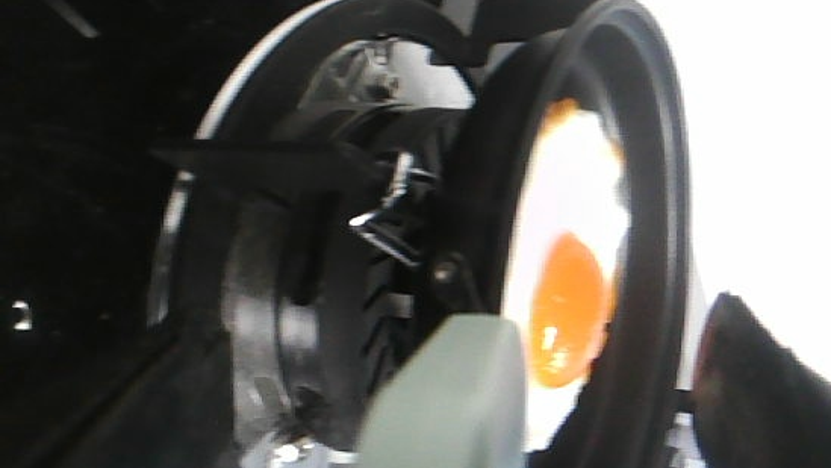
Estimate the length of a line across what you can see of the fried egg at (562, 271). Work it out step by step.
Real size: about 10.1 cm
Opposite edges: (532, 449), (590, 112)
Size in the image = sqrt((590 - 532)^2 + (449 - 112)^2) = 342 px
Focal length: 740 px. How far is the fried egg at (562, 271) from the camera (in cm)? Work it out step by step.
Distance from the camera = focal length * real size / size in the image = 740 * 10.1 / 342 = 21.9 cm
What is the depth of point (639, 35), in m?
0.226
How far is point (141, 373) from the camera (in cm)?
8.3
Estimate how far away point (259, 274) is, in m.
0.191
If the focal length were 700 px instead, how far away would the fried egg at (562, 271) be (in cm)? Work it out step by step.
Distance from the camera = focal length * real size / size in the image = 700 * 10.1 / 342 = 20.7 cm
